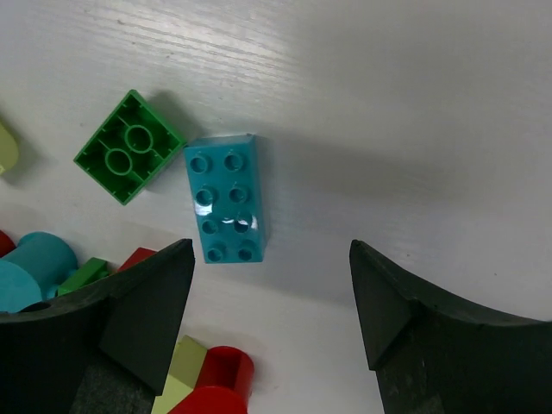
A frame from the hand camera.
### Which way should the wrist shift in the image, left or right, to go from hovering above the green square brick at x=129, y=147 to hovering above the cyan brick at x=228, y=211?
Right

### If the green square brick at x=129, y=147 tows the cyan brick at x=228, y=211 behind it, which way is the pair heading in the image, left or right?
Left

### Measuring in pixels up from the bottom edge of the photo, is the green square brick at x=129, y=147 at a lesser height than the cyan brick at x=228, y=211?
No

